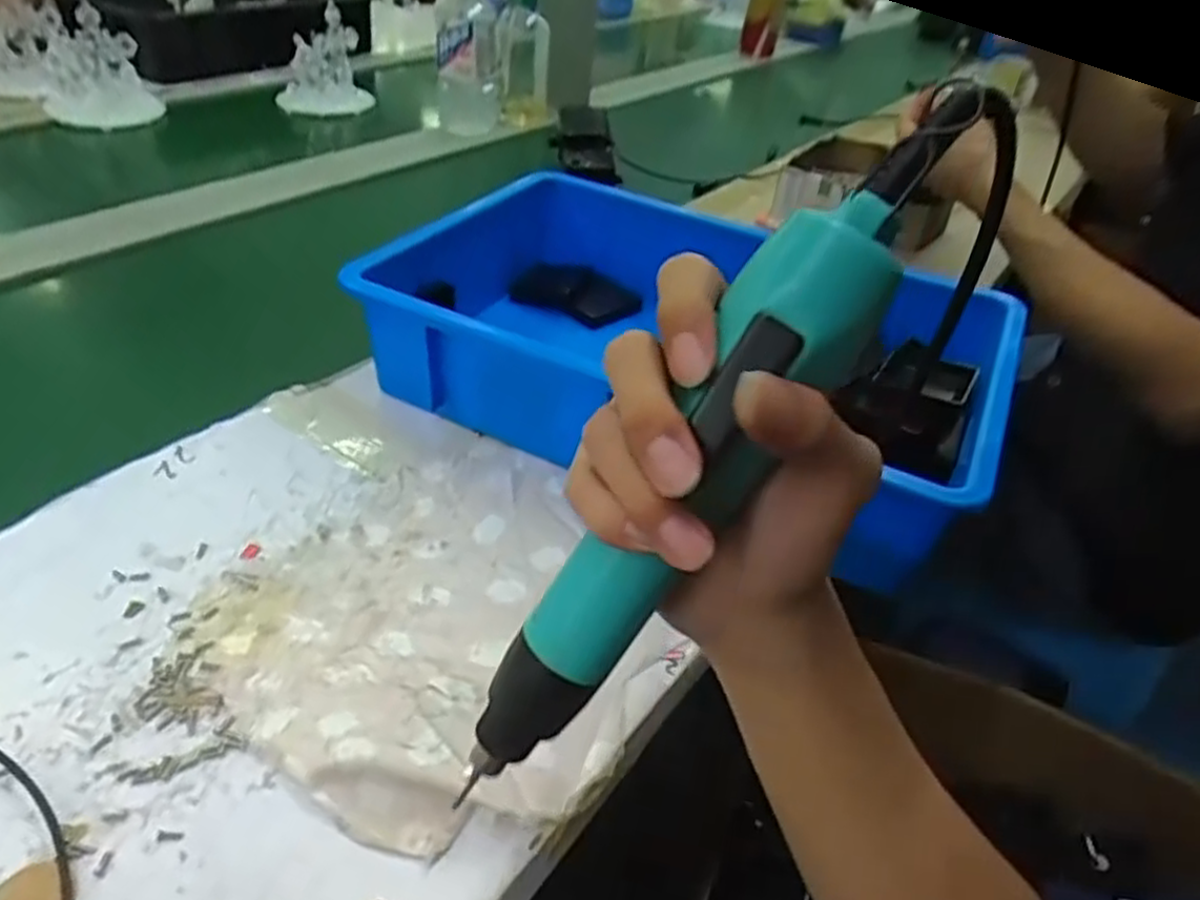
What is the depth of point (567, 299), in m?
0.665
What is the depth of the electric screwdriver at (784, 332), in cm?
22.7
